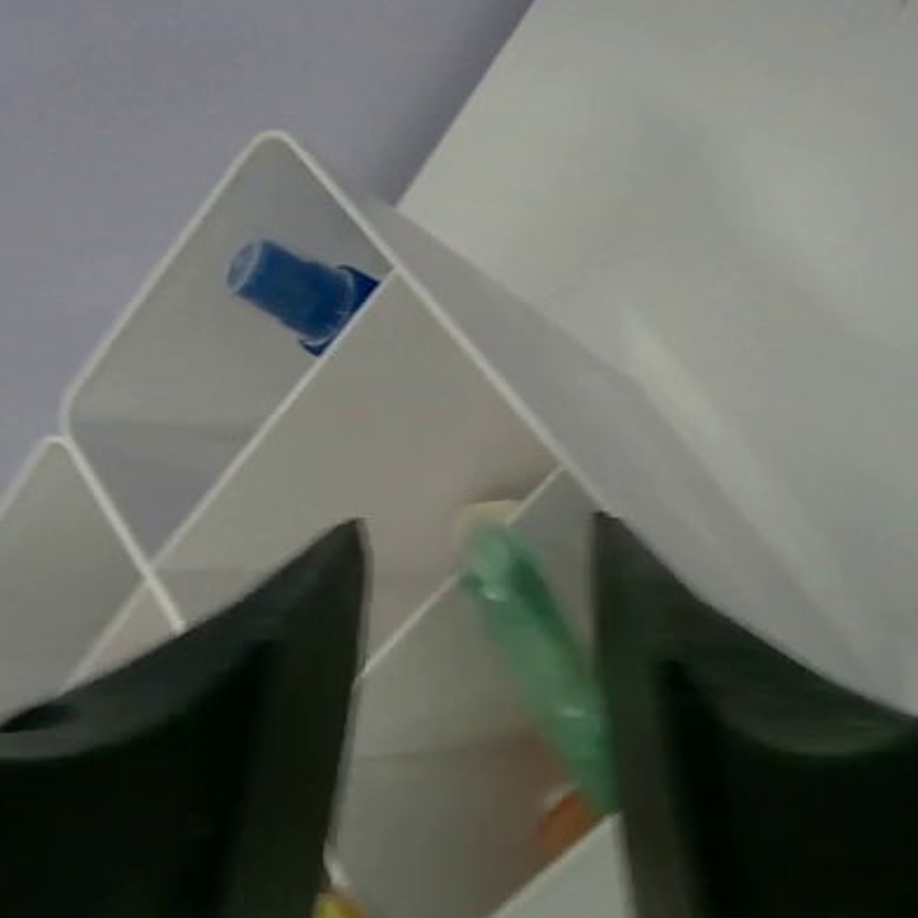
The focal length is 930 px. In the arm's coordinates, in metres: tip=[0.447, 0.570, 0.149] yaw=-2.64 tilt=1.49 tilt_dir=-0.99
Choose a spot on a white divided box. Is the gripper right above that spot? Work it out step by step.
White divided box: at (216, 443)
Spot straight below the gripper: (802, 692)
Offset right in the image: about -0.102 m
Offset up in the image: about 0.065 m
Image right, in the arm's axes = (cos(yaw), sin(yaw)) = (cos(-2.64), sin(-2.64)) = (-0.877, -0.481)
Image up, in the arm's axes = (-sin(yaw), cos(yaw)) = (0.481, -0.877)
Move = offset right * image right + offset up * image up = -0.102 * (-0.877, -0.481) + 0.065 * (0.481, -0.877) = (0.121, -0.008) m
Goal = tip + move = (0.447, 0.570) + (0.121, -0.008) = (0.568, 0.562) m
Distance to move = sqrt(0.121^2 + (-0.008)^2) = 0.121 m
Lined up (within 0.02 m)? 0.121 >= 0.02, so no
